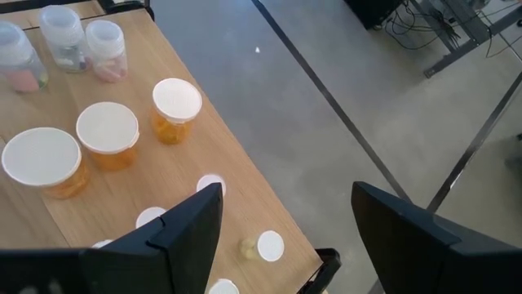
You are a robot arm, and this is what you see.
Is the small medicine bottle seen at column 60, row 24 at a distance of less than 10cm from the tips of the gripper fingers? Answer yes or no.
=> No.
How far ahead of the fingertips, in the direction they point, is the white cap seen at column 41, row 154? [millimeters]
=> 82mm.
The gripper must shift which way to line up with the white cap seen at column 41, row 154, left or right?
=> Left.
